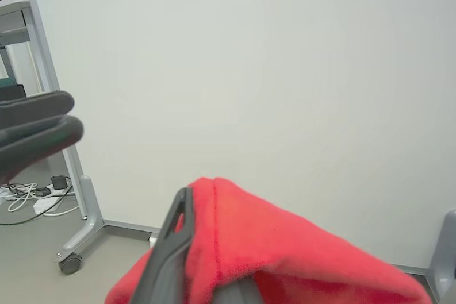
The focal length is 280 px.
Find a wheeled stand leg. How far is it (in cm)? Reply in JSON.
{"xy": [66, 256], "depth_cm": 83.2}
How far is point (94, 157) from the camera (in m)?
0.845
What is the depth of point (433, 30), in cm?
44.0
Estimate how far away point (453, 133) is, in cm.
49.3
